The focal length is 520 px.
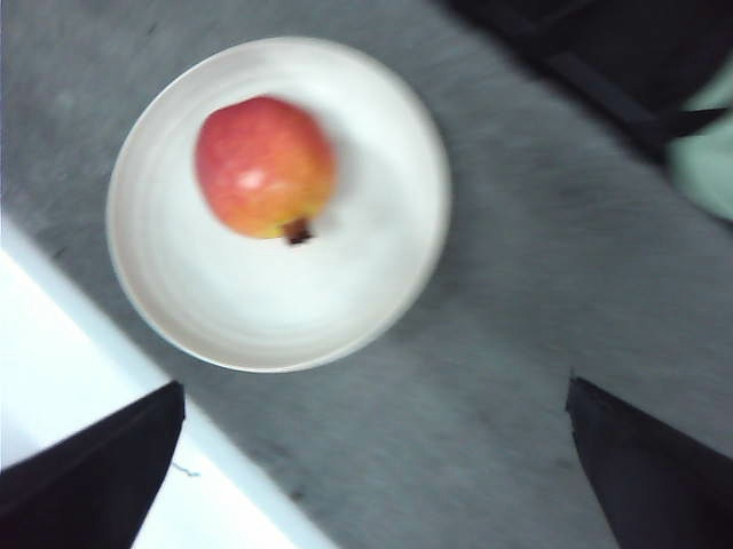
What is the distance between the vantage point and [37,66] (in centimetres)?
35.0

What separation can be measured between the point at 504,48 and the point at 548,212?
108mm

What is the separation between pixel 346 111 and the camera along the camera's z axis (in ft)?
1.078

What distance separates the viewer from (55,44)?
13.80 inches

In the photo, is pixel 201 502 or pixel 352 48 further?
pixel 352 48

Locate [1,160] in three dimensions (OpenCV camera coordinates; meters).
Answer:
(-0.249, -0.075, 0.345)

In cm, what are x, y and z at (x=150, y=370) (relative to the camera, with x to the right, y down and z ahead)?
(-14.2, 6.1, 32.7)

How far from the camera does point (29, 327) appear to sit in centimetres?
33.4

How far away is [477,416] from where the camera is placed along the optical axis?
315mm

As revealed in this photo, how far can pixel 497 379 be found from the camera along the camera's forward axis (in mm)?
316

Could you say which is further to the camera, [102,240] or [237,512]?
[102,240]

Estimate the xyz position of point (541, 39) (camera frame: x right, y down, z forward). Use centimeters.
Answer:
(9.8, -13.9, 31.0)

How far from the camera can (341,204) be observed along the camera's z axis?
1.082 ft

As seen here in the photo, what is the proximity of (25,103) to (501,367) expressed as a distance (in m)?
0.357

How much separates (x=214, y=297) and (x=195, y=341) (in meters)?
0.031

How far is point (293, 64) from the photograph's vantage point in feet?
1.055

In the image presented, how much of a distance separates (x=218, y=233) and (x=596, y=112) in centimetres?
24.9

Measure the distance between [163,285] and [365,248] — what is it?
0.415ft

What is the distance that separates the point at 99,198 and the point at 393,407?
0.233 meters

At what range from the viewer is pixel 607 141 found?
32.6 centimetres

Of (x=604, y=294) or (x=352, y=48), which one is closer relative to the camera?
(x=604, y=294)
